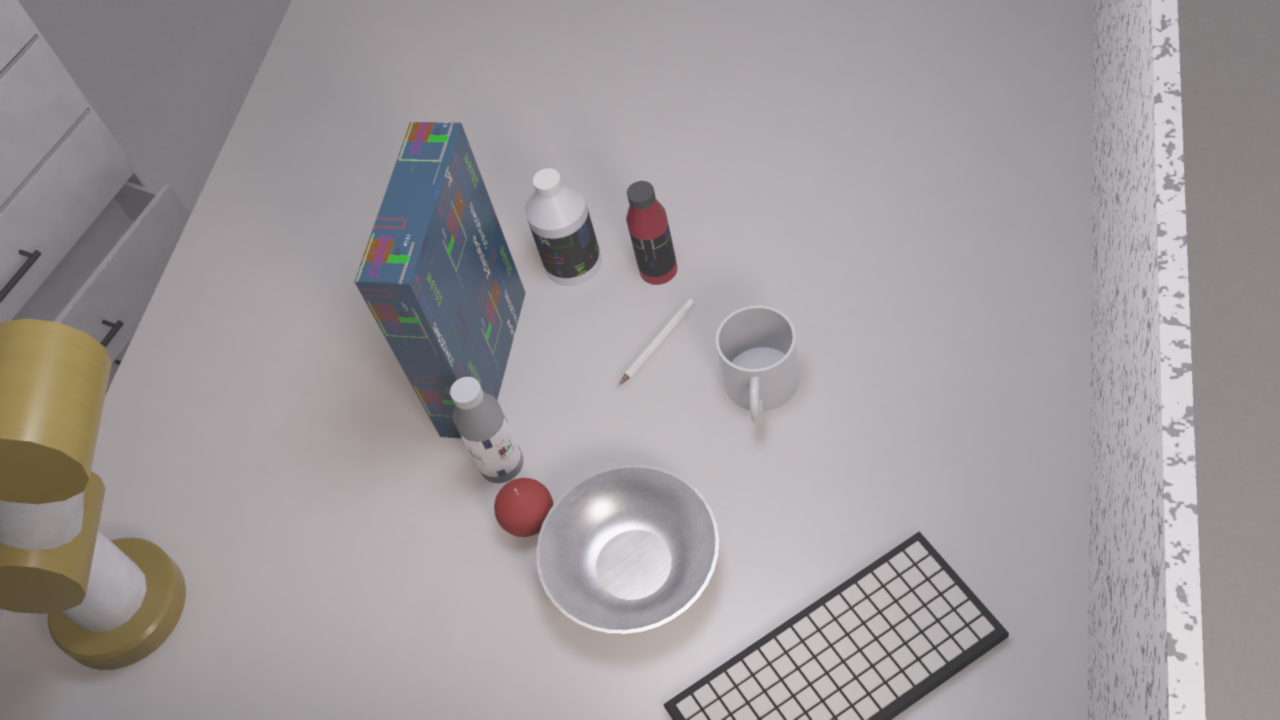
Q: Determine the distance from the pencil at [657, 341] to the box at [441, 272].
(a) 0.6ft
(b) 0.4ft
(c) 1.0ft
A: c
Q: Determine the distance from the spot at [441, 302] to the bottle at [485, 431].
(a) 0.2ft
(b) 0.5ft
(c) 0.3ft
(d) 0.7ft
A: b
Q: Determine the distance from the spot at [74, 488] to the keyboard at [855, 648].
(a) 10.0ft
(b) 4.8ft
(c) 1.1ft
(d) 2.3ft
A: d
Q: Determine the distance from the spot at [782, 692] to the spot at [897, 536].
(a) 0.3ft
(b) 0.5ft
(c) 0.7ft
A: c
